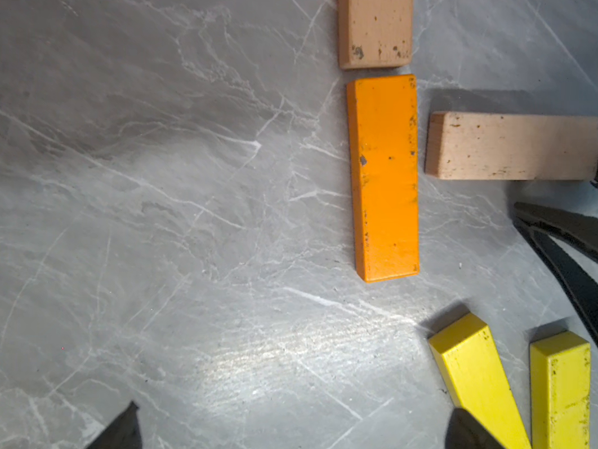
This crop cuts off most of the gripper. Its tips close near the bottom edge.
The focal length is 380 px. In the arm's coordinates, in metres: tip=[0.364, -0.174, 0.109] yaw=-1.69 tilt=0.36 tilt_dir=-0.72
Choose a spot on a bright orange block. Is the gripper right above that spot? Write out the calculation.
Bright orange block: at (382, 101)
Where the gripper would land: (257, 294)
Gap right in the image ~ 0.053 m
Gap up in the image ~ 0.084 m
Image right, in the arm's axes = (cos(yaw), sin(yaw)) = (cos(-1.69), sin(-1.69)) = (-0.119, -0.993)
Image up, in the arm's axes = (-sin(yaw), cos(yaw)) = (0.993, -0.119)
Move = gap right * image right + gap up * image up = 0.053 * (-0.119, -0.993) + 0.084 * (0.993, -0.119) = (0.077, -0.063) m
New position = tip + move = (0.364, -0.174) + (0.077, -0.063) = (0.441, -0.237) m
Length of the move = sqrt(0.077**2 + (-0.063)**2) = 0.099 m
Lined up (within 0.02 m)? 0.099 >= 0.02, so no
